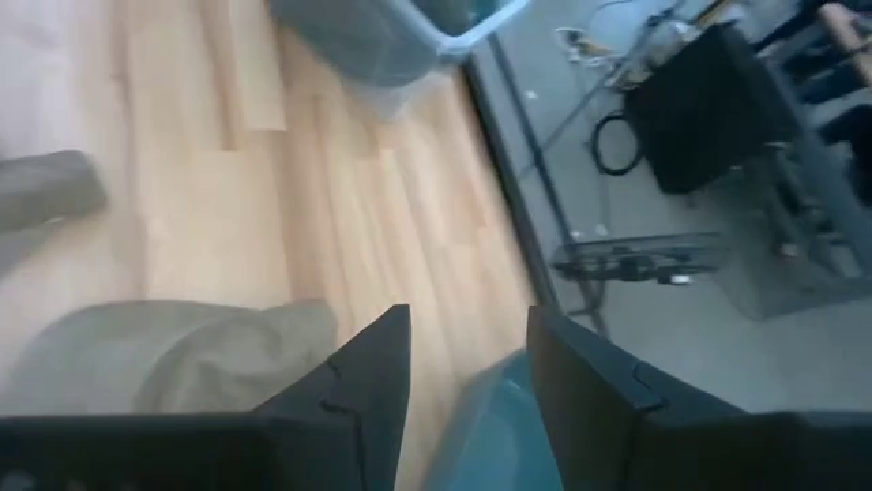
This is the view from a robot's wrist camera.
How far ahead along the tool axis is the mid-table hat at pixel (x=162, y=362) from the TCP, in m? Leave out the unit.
0.150

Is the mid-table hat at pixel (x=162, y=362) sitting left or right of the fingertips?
left

